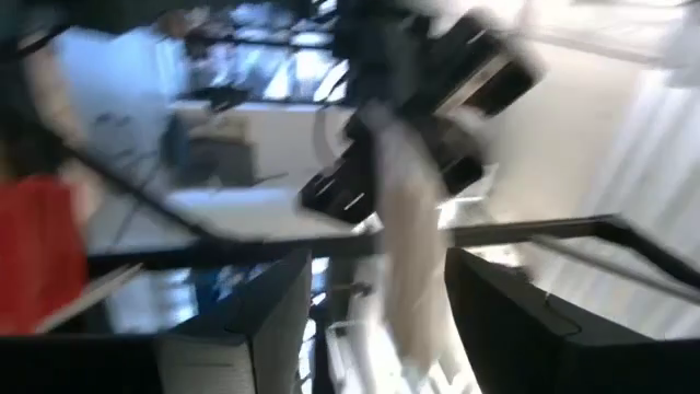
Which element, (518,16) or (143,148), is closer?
(518,16)

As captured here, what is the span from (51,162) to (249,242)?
0.28 metres

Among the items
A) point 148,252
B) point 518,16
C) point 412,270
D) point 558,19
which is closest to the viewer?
point 412,270

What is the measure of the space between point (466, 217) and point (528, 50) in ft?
5.07

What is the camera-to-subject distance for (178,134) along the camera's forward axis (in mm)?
3170

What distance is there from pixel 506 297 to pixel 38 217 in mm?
556

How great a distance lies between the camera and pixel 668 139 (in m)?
1.43

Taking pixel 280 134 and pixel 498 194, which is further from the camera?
pixel 280 134

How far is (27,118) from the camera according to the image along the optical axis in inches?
15.86

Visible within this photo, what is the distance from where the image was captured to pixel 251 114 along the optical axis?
11.855 feet

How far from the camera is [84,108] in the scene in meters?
2.42

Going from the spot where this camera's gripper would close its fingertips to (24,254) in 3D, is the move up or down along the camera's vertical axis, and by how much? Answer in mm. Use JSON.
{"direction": "down", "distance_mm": 34}

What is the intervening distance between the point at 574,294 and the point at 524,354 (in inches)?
99.65

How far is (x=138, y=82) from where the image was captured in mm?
3057

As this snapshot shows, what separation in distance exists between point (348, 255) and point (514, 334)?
55.2cm

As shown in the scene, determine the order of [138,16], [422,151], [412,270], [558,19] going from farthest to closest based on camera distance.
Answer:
1. [558,19]
2. [138,16]
3. [422,151]
4. [412,270]

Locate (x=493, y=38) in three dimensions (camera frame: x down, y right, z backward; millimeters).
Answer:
(-82, 72, -179)

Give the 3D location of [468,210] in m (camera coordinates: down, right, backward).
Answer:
(0.100, 1.140, -3.468)

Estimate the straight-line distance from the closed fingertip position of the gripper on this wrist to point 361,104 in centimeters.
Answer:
15.3

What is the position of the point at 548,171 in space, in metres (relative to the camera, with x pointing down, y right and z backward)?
(-0.218, 1.467, -2.632)

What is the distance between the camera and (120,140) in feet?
9.39

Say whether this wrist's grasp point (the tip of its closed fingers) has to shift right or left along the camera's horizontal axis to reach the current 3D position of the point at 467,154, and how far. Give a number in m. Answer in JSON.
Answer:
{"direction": "right", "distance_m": 0.077}

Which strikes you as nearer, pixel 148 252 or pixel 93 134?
pixel 148 252

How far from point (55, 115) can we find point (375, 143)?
1.788ft

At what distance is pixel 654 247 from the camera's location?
66.7 centimetres

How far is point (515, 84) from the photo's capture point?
19.6cm

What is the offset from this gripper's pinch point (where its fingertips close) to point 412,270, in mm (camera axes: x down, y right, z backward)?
(15, 19, -60)
